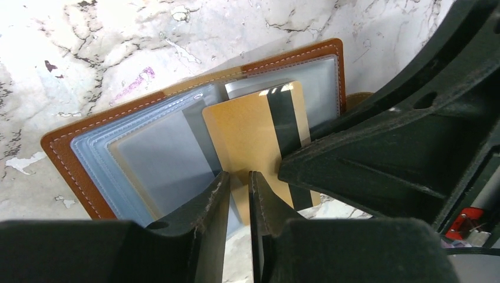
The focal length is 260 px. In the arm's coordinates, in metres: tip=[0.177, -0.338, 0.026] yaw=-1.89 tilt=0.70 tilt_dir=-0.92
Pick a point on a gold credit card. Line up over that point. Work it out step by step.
Gold credit card: at (257, 126)
Going straight down, the gripper lands at: (238, 175)
Gap right in the image ≈ 0.010 m
Gap up in the image ≈ 0.030 m
Image right, in the arm's axes = (cos(yaw), sin(yaw)) = (cos(-1.89), sin(-1.89)) = (-0.314, -0.949)
Image up, in the arm's axes = (-sin(yaw), cos(yaw)) = (0.949, -0.314)
Move = gap right · image right + gap up · image up = 0.010 · (-0.314, -0.949) + 0.030 · (0.949, -0.314) = (0.025, -0.019) m
Target = tip + move = (0.177, -0.338) + (0.025, -0.019) = (0.202, -0.357) m
Distance to move = √(0.025² + (-0.019)²) = 0.031 m
Lined up to begin with (within 0.02 m)? 0.031 ≥ 0.02, so no
